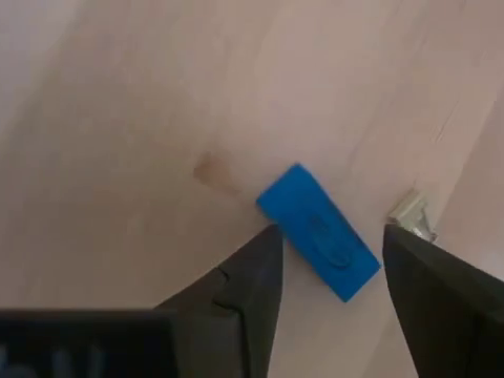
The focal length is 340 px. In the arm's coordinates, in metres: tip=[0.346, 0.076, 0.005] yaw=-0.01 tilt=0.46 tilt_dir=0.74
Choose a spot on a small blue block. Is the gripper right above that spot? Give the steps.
Small blue block: at (296, 203)
Spot straight below the gripper: (313, 240)
Gap right in the picture ~ -0.006 m
Gap up in the picture ~ 0.013 m
Picture right, in the arm's axes = (cos(yaw), sin(yaw)) = (cos(-0.01), sin(-0.01)) = (1.000, -0.010)
Picture up, in the arm's axes = (-sin(yaw), cos(yaw)) = (0.010, 1.000)
Move = gap right * picture right + gap up * picture up = -0.006 * (1.000, -0.010) + 0.013 * (0.010, 1.000) = (-0.006, 0.013) m
New position = tip + move = (0.346, 0.076) + (-0.006, 0.013) = (0.340, 0.089) m
Distance to move = sqrt((-0.006)**2 + 0.013**2) = 0.014 m
Lined up (within 0.02 m)? 0.014 < 0.02, so yes
